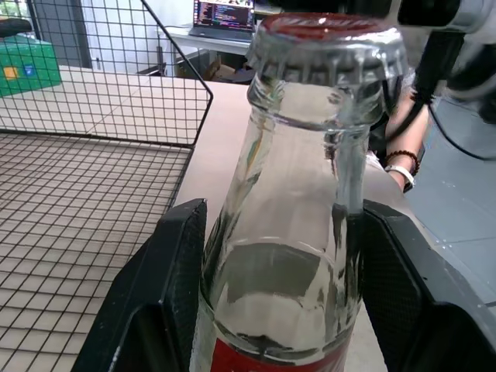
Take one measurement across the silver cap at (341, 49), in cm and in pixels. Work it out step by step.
Actual size ≈ 3.6 cm
Opposite edges: (249, 49), (404, 49)
Size in pixels = 404 - 249 = 155 px
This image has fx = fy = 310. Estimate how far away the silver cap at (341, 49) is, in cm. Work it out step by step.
Distance from the camera = focal length * actual size / size in pixels = 310 * 3.6 / 155 = 7.2 cm
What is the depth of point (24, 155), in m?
0.353
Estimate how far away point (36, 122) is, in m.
0.429
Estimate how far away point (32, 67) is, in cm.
51.4
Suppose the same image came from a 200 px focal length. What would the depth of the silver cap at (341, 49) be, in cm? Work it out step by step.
Distance from the camera = focal length * actual size / size in pixels = 200 * 3.6 / 155 = 4.6 cm
